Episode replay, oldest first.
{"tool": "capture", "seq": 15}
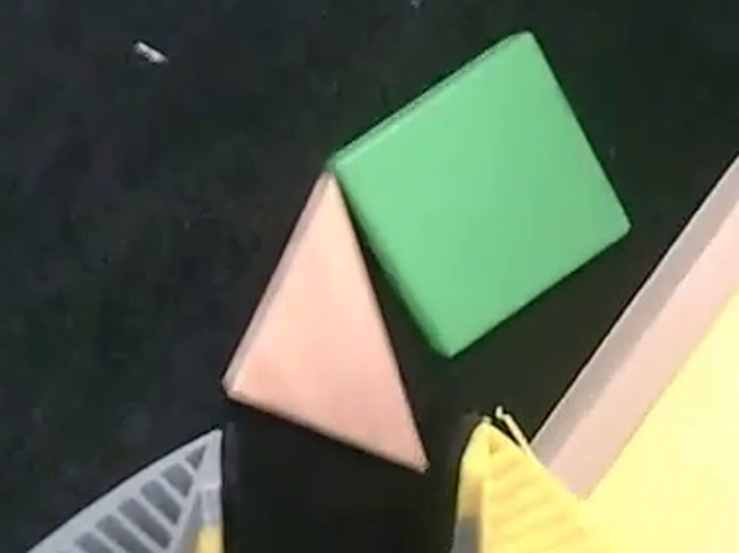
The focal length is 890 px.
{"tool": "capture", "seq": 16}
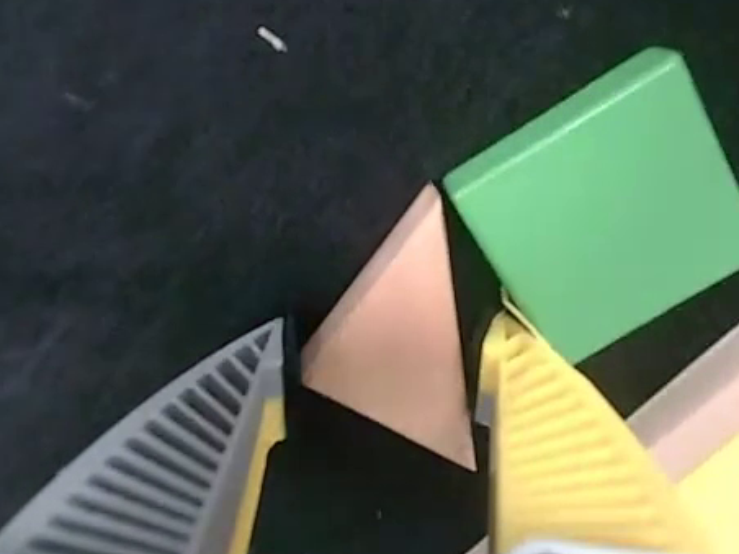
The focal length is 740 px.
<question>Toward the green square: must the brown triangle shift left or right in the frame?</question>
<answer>right</answer>
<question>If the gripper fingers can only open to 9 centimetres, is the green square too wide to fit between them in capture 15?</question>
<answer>No</answer>
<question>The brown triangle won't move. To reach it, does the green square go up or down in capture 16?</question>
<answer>down</answer>
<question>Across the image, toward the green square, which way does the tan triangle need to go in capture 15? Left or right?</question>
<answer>right</answer>
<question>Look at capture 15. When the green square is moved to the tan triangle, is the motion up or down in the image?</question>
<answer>down</answer>
